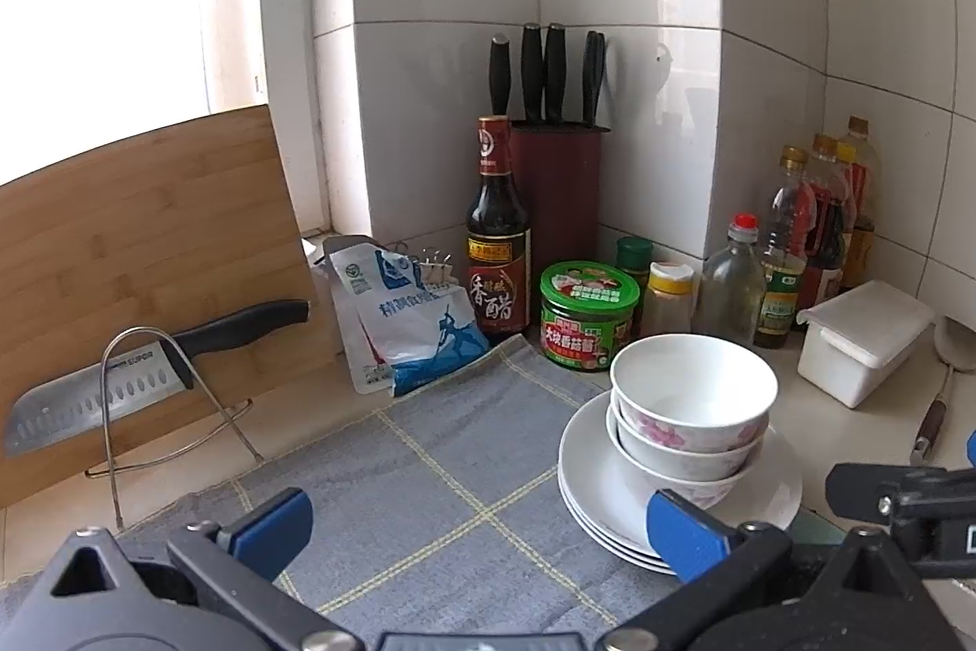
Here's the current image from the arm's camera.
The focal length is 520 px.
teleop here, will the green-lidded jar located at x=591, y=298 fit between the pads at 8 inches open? Yes.
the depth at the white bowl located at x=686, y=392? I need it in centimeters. Around 34.2 centimeters.
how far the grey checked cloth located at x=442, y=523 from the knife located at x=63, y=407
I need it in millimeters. About 319 millimeters apart.
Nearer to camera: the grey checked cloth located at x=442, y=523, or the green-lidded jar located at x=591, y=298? The grey checked cloth, it seems.
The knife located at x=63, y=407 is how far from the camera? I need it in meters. About 0.308 meters.
